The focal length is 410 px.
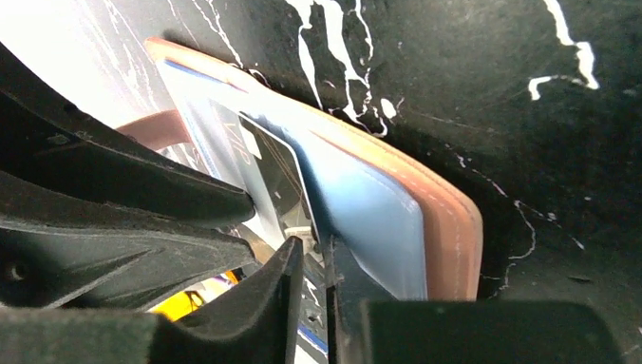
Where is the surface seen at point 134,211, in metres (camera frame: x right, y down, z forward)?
(-0.066, 0.011, 0.147)

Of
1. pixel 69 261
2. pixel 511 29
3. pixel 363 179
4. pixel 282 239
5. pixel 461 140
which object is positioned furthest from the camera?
pixel 282 239

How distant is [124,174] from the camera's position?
0.548ft

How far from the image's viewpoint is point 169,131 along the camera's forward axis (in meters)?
0.216

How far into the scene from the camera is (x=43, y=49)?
0.472 meters

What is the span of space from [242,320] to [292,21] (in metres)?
0.070

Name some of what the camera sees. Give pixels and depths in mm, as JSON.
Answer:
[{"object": "card", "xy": [273, 166], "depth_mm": 145}, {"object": "holder", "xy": [452, 229], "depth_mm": 89}]

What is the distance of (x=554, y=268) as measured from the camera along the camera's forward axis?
83mm

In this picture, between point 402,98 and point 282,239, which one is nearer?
point 402,98

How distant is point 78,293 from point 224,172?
0.250ft

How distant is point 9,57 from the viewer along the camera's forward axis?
5.99 inches

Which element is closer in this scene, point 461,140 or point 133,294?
point 461,140

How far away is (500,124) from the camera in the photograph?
7.3 centimetres

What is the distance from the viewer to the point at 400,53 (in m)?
0.081

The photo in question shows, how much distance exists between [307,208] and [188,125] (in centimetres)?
8.2

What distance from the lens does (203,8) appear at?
0.132 meters

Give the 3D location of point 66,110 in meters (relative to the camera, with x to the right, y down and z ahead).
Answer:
(-0.099, -0.028, 0.163)

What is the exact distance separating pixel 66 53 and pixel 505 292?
1.339 feet
